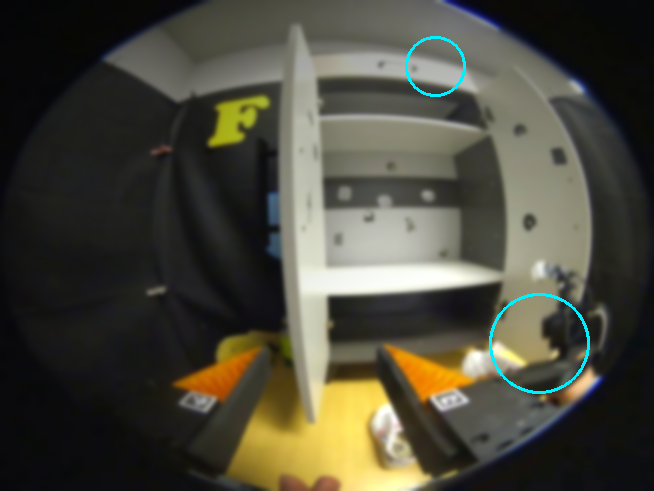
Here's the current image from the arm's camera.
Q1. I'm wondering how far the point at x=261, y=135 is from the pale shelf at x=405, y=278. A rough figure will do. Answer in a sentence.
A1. The distance separating the pale shelf at x=405, y=278 and the point at x=261, y=135 is roughly 34 inches.

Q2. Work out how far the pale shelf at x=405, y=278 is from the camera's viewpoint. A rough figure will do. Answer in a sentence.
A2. From the viewpoint of this photo, the pale shelf at x=405, y=278 is 20 inches away.

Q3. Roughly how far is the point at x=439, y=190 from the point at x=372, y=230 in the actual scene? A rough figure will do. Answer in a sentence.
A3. The distance from the point at x=439, y=190 to the point at x=372, y=230 is 12 inches.

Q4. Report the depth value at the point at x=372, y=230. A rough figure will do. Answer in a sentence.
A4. The point at x=372, y=230 lies at roughly 28 inches from the camera.

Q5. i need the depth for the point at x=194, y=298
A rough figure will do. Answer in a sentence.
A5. The image puts the point at x=194, y=298 at a depth of 31 inches.

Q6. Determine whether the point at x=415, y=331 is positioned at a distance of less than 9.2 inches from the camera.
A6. No.

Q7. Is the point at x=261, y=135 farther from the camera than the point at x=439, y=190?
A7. Yes.

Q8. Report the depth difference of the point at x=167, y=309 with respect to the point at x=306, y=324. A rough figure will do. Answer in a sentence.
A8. With the point at x=306, y=324 set to zero depth, the point at x=167, y=309 sits at 19 inches.

